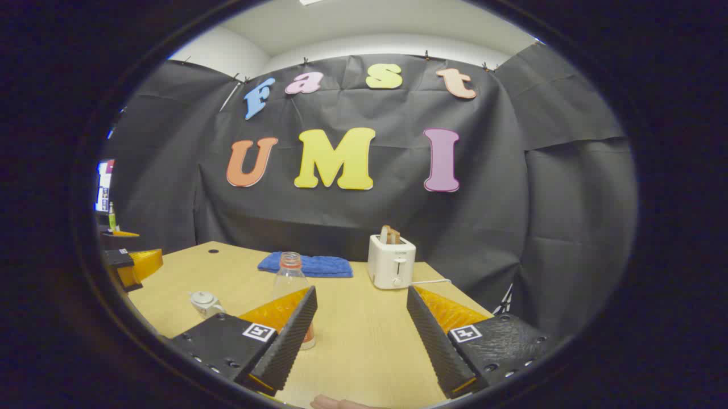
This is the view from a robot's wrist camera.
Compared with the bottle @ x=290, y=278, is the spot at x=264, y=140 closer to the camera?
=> no
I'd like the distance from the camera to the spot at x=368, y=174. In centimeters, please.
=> 74.8
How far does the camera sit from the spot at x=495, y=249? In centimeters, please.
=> 62.0
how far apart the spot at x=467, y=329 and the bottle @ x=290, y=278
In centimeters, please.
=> 23.1
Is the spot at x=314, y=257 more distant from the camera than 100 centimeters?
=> no
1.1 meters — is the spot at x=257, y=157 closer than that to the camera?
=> yes
